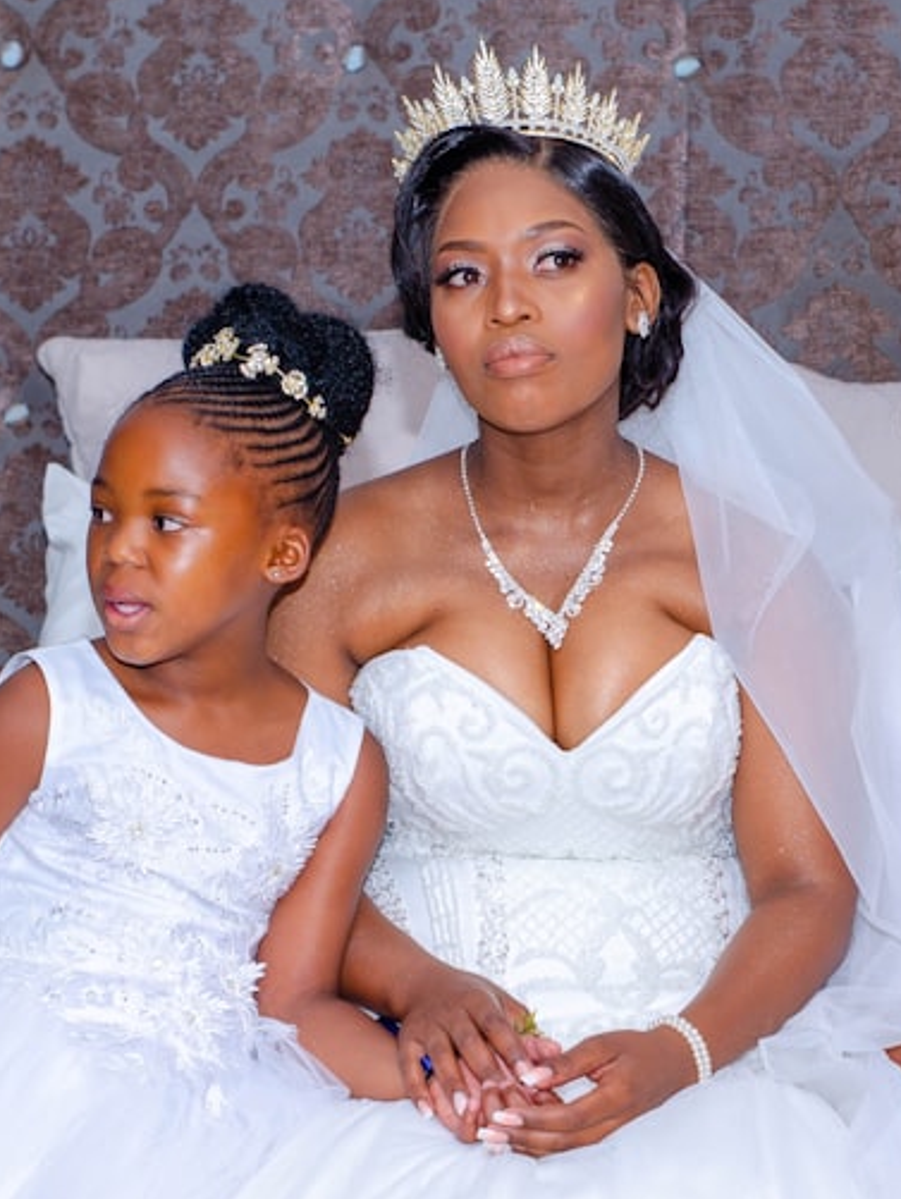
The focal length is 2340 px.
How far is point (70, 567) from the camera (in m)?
3.273
